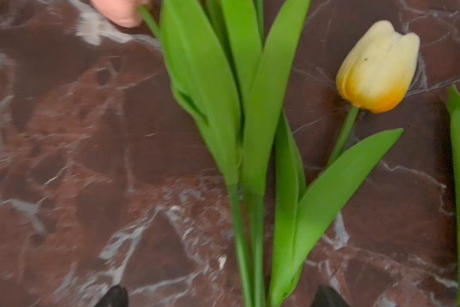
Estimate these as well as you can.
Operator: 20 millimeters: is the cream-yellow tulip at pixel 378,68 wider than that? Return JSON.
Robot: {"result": true}
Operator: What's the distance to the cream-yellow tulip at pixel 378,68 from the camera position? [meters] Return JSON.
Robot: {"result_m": 0.147}
